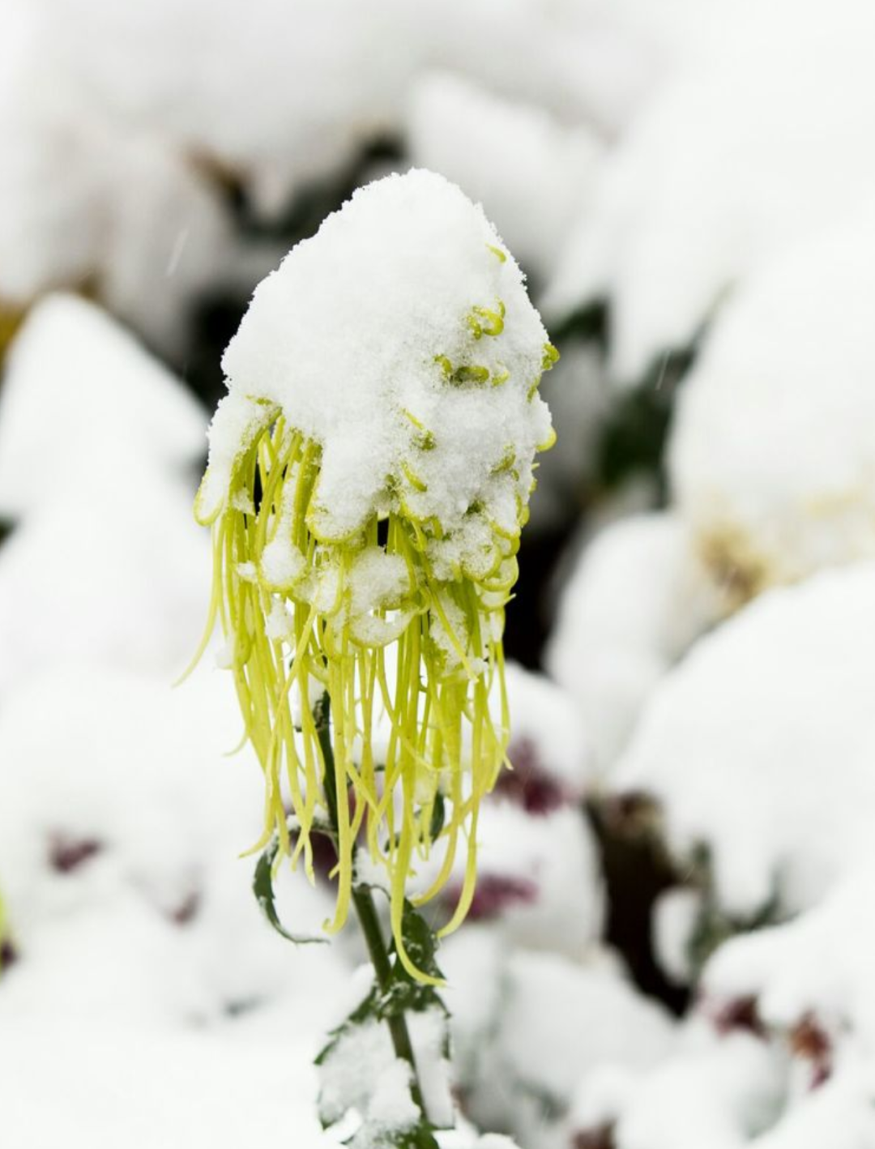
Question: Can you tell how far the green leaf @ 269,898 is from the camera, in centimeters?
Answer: 42.4 centimeters.

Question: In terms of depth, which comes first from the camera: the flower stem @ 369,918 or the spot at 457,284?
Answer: The spot at 457,284.

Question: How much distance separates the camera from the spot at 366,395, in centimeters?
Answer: 37.4 centimeters.

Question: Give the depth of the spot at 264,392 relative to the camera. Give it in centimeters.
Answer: 38.2 centimeters.

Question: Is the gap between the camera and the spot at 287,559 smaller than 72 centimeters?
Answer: Yes.

